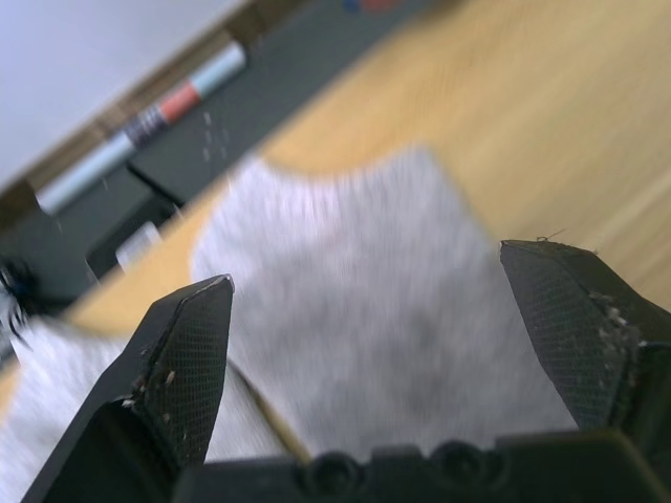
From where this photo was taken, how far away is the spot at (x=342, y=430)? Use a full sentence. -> Judging by eye, the spot at (x=342, y=430) is 116 mm from the camera.
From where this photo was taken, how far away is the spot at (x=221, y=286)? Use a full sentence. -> Judging by eye, the spot at (x=221, y=286) is 102 mm from the camera.
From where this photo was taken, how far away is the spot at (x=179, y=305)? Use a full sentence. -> Judging by eye, the spot at (x=179, y=305) is 79 mm from the camera.
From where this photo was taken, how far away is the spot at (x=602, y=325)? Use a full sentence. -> Judging by eye, the spot at (x=602, y=325) is 66 mm from the camera.
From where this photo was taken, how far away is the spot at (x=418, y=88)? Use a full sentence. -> Judging by eye, the spot at (x=418, y=88) is 159 mm from the camera.
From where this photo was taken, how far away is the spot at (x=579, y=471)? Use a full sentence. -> Judging by eye, the spot at (x=579, y=471) is 49 mm from the camera.
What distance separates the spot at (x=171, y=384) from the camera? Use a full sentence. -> The depth of the spot at (x=171, y=384) is 69 mm.
